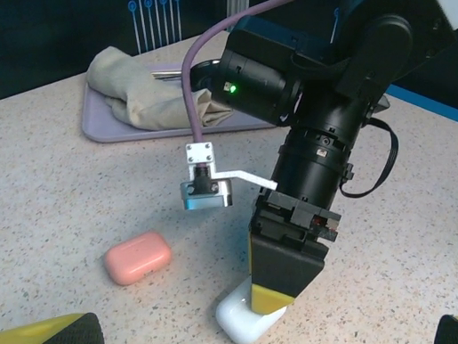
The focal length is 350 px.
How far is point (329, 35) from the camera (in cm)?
74.5
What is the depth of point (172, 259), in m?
0.354
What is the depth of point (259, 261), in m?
0.257
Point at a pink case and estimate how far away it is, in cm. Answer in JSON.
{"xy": [143, 255], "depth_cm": 32.9}
